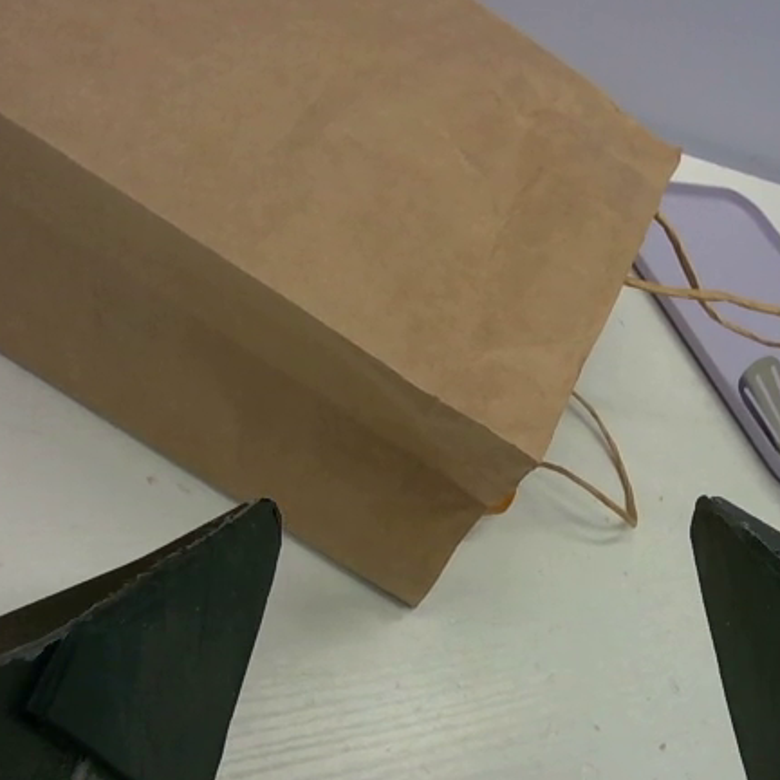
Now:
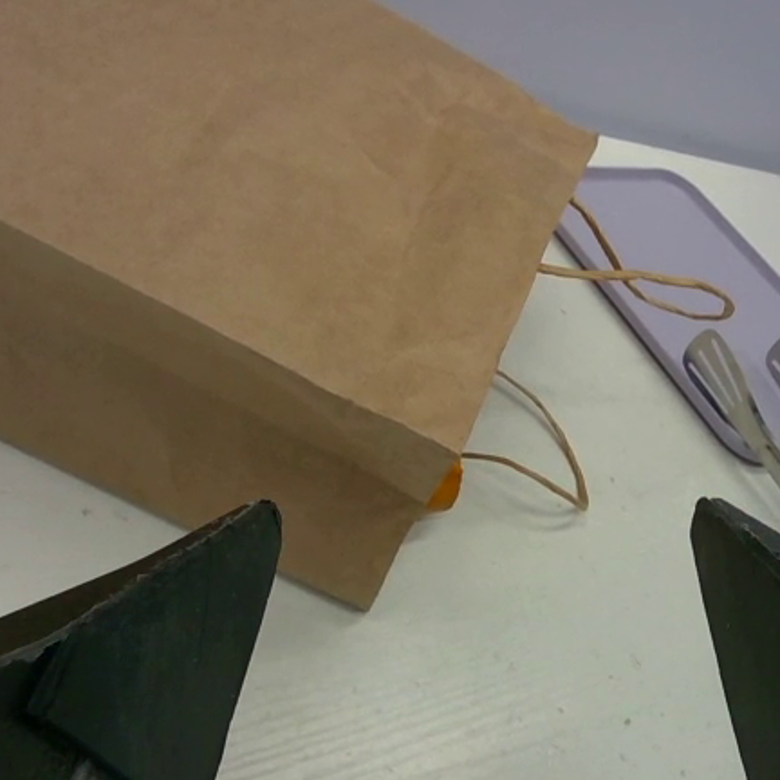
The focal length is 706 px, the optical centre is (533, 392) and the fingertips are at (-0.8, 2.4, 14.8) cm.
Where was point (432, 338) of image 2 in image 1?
[516, 342]
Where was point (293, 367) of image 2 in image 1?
[382, 358]
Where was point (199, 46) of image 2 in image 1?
[307, 27]
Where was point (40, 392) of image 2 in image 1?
[120, 357]
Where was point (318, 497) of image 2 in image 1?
[381, 490]
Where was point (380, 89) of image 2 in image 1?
[475, 85]
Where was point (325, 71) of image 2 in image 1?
[425, 63]
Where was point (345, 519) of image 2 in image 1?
[407, 514]
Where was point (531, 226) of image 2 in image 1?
[620, 237]
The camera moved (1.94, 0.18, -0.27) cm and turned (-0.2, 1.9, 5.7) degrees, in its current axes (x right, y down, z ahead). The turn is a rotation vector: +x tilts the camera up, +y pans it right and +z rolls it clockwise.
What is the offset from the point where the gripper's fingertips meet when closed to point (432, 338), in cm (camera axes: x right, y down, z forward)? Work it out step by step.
In image 1: (516, 342)
Lens distortion: small
With the camera's turn undone = (516, 342) rotated by (0.2, -1.9, -5.7) degrees = (488, 343)
Disparity in x = 488 - 432 = 56 px
Pixels from centre = 488 - 533 = -45 px
Depth = (focal length * move right - pixels from centre * move ahead) / disparity = (706 * 1.94 - (-45) * (-0.27)) / 56 = (1369.64 - 12.15) / 56 = 1357.49 / 56 = 24.2 cm
Right of the camera = (x - centre x) * depth / focal length = (432 - 533) * 24.2 / 706 = -3.5 cm
Down from the camera = (y - centre y) * depth / focal length = (338 - 392) * 24.2 / 706 = -1.9 cm
From the fingertips = (right, down, depth) - fingertips = (-3.5, -1.9, 24.2) - (-0.8, 2.4, 14.8) = (-2.7, -4.3, 9.4) cm
Would the fingertips close on that exact spot? no
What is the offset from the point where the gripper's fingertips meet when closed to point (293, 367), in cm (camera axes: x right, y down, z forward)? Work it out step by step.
In image 1: (382, 358)
Lens distortion: small
With the camera's turn undone = (382, 358) rotated by (0.2, -1.9, -5.7) degrees = (355, 372)
Disparity in x = 355 - 293 = 62 px
Pixels from centre = 355 - 533 = -178 px
Depth = (focal length * move right - pixels from centre * move ahead) / disparity = (706 * 1.94 - (-178) * (-0.27)) / 62 = (1369.64 - 48.06) / 62 = 1321.58 / 62 = 21.3 cm
Right of the camera = (x - centre x) * depth / focal length = (293 - 533) * 21.3 / 706 = -7.2 cm
Down from the camera = (y - centre y) * depth / focal length = (367 - 392) * 21.3 / 706 = -0.8 cm
From the fingertips = (right, down, depth) - fingertips = (-7.2, -0.8, 21.3) - (-0.8, 2.4, 14.8) = (-6.4, -3.2, 6.5) cm
Would the fingertips close on that exact spot? no
